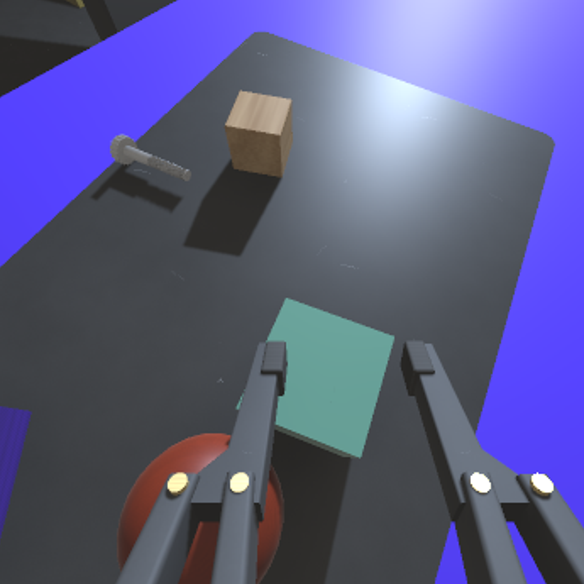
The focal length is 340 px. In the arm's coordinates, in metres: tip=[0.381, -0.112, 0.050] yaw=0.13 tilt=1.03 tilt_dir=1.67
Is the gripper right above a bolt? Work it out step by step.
Bolt: at (129, 153)
Where the gripper would land if lowered straight down: (340, 361)
Offset right in the picture ≈ -0.141 m
Offset up in the picture ≈ 0.156 m
Picture right, in the arm's axes = (cos(yaw), sin(yaw)) = (cos(0.13), sin(0.13)) = (0.992, 0.130)
Picture up, in the arm's axes = (-sin(yaw), cos(yaw)) = (-0.130, 0.992)
Move = offset right × picture right + offset up × picture up = -0.141 × (0.992, 0.130) + 0.156 × (-0.130, 0.992) = (-0.160, 0.136) m
Target = tip + move = (0.381, -0.112) + (-0.160, 0.136) = (0.221, 0.024) m
Length of the move = √((-0.160)² + 0.136²) = 0.210 m
Lined up (within 0.02 m)? 0.210 ≥ 0.02, so no
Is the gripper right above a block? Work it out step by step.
Block: at (259, 132)
Where the gripper would land if lowered straight down: (340, 361)
Offset right in the picture ≈ -0.048 m
Offset up in the picture ≈ 0.152 m
Picture right, in the arm's axes = (cos(yaw), sin(yaw)) = (cos(0.13), sin(0.13)) = (0.992, 0.130)
Picture up, in the arm's axes = (-sin(yaw), cos(yaw)) = (-0.130, 0.992)
Move = offset right × picture right + offset up × picture up = -0.048 × (0.992, 0.130) + 0.152 × (-0.130, 0.992) = (-0.067, 0.145) m
Target = tip + move = (0.381, -0.112) + (-0.067, 0.145) = (0.314, 0.033) m
Length of the move = √((-0.067)² + 0.145²) = 0.160 m
Lined up (within 0.02 m)? 0.160 ≥ 0.02, so no
